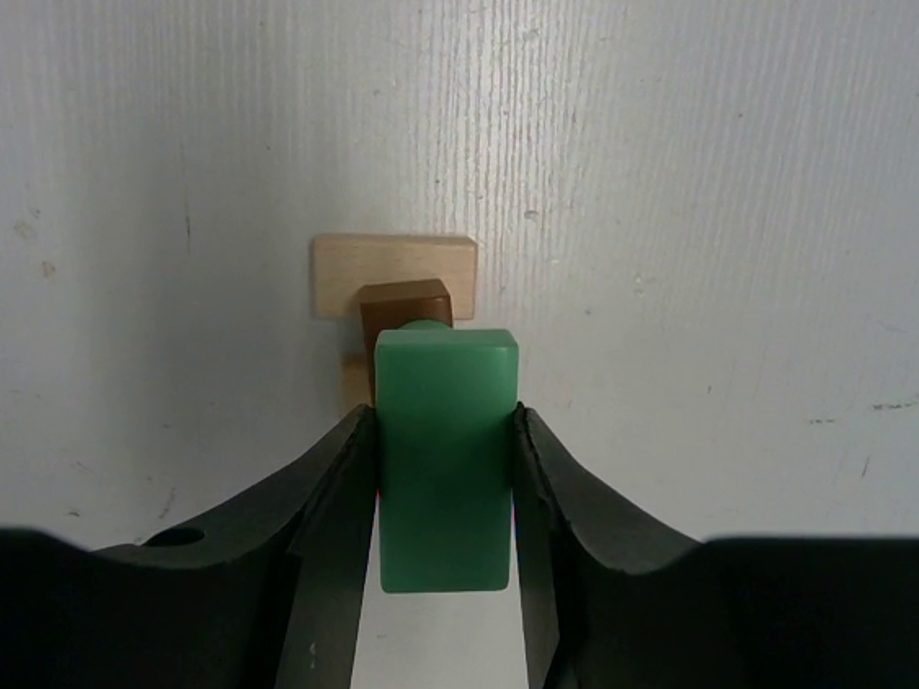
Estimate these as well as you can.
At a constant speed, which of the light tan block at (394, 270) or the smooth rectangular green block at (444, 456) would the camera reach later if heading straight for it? the light tan block
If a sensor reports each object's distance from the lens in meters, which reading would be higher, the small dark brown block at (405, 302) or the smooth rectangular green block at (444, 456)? the small dark brown block
